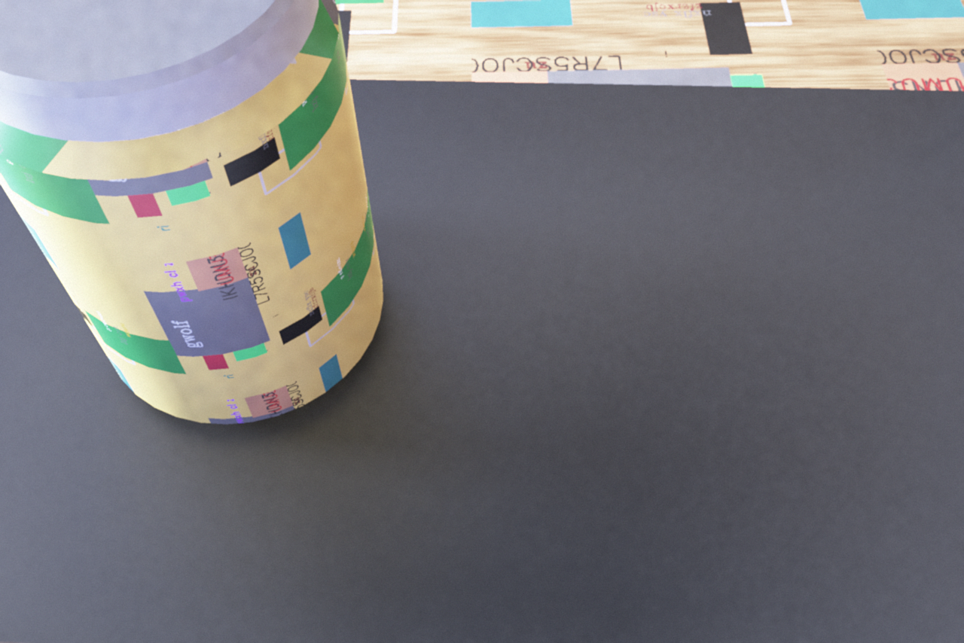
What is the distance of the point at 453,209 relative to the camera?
0.323m

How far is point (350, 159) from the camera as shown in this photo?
0.235 m

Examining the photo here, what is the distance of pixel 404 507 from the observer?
266 mm

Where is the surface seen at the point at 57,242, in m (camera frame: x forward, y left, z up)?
(0.215, 0.092, 0.017)

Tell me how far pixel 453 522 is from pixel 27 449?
0.121 m

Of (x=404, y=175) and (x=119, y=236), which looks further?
(x=404, y=175)

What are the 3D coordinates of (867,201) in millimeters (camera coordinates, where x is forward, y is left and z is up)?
(323, -125, 39)

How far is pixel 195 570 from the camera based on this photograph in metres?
0.257

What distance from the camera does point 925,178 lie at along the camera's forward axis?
0.328m

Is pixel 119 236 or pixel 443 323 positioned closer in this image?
pixel 119 236

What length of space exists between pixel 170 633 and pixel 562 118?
0.678 ft

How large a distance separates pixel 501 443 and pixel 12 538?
0.132 m

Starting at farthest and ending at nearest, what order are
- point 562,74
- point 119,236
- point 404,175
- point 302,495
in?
point 562,74
point 404,175
point 302,495
point 119,236

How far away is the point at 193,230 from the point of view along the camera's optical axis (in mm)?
206

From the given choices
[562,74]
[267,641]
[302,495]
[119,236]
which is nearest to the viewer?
[119,236]

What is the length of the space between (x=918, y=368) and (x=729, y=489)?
0.232 feet

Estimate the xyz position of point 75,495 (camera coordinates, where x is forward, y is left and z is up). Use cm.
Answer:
(26.9, 11.0, -4.7)

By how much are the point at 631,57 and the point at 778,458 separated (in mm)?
565

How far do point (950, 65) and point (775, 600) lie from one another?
2.142ft

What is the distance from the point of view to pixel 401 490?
0.269 meters

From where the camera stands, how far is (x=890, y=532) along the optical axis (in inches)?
10.25

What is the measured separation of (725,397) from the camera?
0.930 feet
